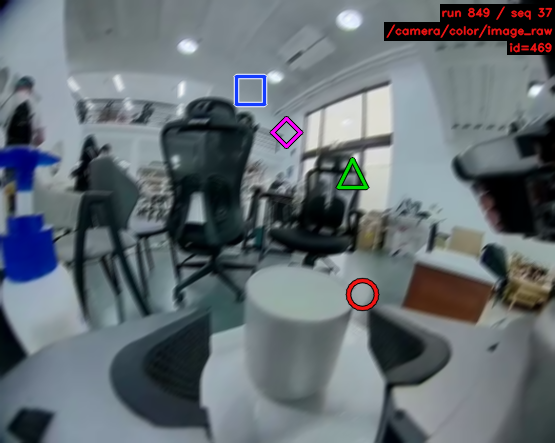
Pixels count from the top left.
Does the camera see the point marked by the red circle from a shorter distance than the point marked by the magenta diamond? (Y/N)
Y

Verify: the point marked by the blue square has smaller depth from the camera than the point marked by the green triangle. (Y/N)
N

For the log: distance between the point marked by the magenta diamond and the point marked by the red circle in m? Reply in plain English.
Straight-line distance, the point marked by the magenta diamond to the point marked by the red circle: 6.23 metres.

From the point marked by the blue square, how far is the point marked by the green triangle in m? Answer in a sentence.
The point marked by the green triangle lies at a distance from the point marked by the blue square of about 6.15 metres.

